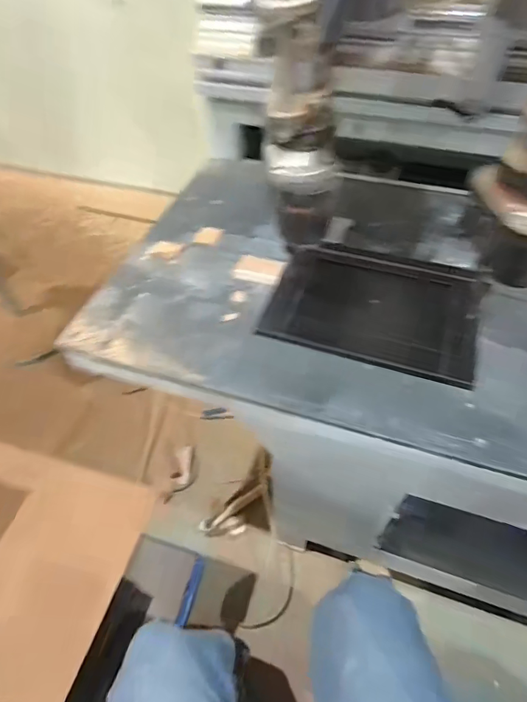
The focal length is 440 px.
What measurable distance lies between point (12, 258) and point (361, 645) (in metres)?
1.695

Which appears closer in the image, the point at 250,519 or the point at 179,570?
the point at 179,570

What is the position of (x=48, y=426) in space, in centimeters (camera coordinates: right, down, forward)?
(-66.6, 23.3, 135.9)

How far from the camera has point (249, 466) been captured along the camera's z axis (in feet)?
4.055

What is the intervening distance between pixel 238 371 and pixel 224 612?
0.769 metres

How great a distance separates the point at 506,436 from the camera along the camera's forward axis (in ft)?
1.624

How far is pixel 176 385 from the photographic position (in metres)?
0.571

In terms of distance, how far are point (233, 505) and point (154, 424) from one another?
38.0cm

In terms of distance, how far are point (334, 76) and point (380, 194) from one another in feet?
0.688

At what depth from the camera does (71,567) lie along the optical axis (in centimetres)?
72.4

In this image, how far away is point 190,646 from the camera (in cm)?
62.1

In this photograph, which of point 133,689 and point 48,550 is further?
point 48,550

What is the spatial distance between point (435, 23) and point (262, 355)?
549 mm

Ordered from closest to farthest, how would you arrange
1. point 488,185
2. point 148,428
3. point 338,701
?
1. point 488,185
2. point 338,701
3. point 148,428

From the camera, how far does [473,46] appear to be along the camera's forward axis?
2.141 feet

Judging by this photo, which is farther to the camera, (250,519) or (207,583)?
(250,519)

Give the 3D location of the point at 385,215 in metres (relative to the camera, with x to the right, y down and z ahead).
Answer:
(0.222, -0.247, 0.797)

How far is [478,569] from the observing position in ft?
3.586

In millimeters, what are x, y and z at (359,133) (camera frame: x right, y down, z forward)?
(178, -402, 809)

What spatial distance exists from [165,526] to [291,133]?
1104mm

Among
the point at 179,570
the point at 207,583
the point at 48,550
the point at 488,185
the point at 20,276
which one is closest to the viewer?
the point at 488,185

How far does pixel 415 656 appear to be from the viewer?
537 millimetres

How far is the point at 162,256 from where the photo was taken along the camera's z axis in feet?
2.336
